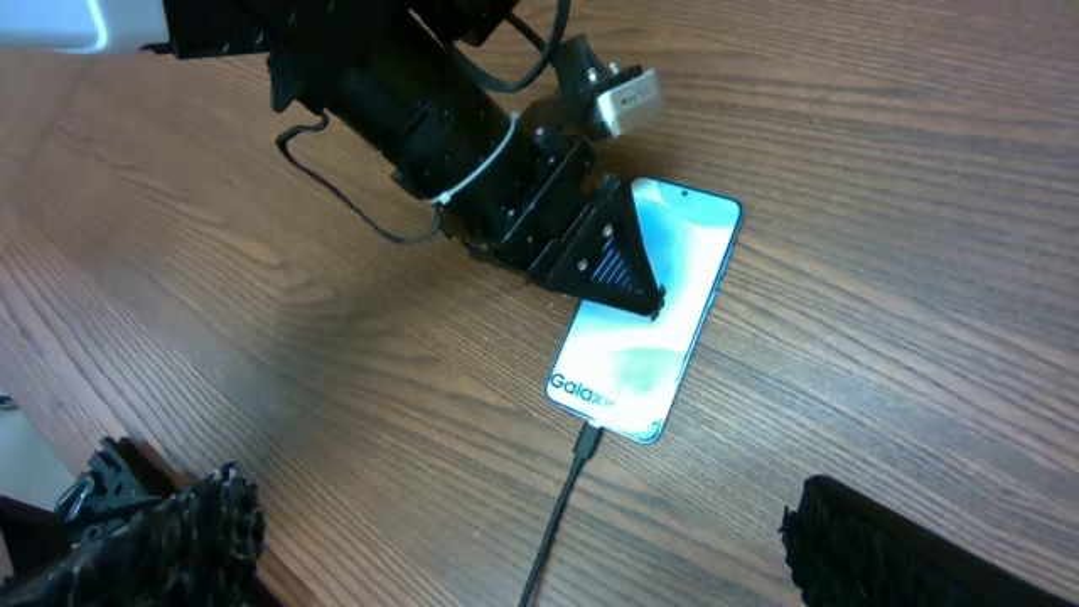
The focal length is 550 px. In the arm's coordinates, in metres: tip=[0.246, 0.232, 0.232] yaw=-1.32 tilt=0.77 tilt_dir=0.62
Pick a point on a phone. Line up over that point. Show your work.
Phone: at (624, 354)
Where the gripper would land: (674, 471)
Offset right in the image ≈ -0.026 m
Offset up in the image ≈ 0.069 m
Image right, in the arm's axes = (cos(yaw), sin(yaw)) = (cos(-1.32), sin(-1.32)) = (0.248, -0.969)
Image up, in the arm's axes = (-sin(yaw), cos(yaw)) = (0.969, 0.248)
Move = offset right × image right + offset up × image up = -0.026 × (0.248, -0.969) + 0.069 × (0.969, 0.248) = (0.060, 0.042) m
Target = tip + move = (0.246, 0.232) + (0.060, 0.042) = (0.306, 0.274) m
Length of the move = √(0.060² + 0.042²) = 0.073 m
Lined up before moving (within 0.02 m)? 0.073 ≥ 0.02, so no
